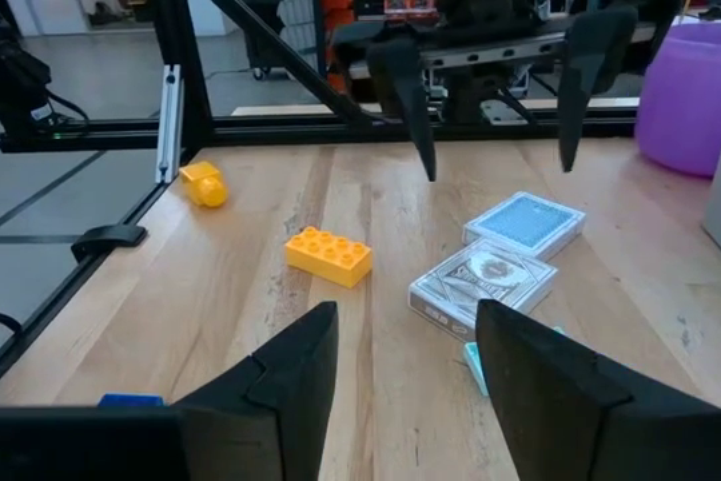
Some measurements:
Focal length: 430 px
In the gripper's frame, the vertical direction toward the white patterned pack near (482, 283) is down.
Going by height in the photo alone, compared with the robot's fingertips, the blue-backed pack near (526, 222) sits higher.
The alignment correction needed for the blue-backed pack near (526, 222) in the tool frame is 12.5 cm to the right and 5.7 cm down.
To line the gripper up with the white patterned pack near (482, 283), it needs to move 7.0 cm to the right.
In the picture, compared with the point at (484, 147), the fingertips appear lower.
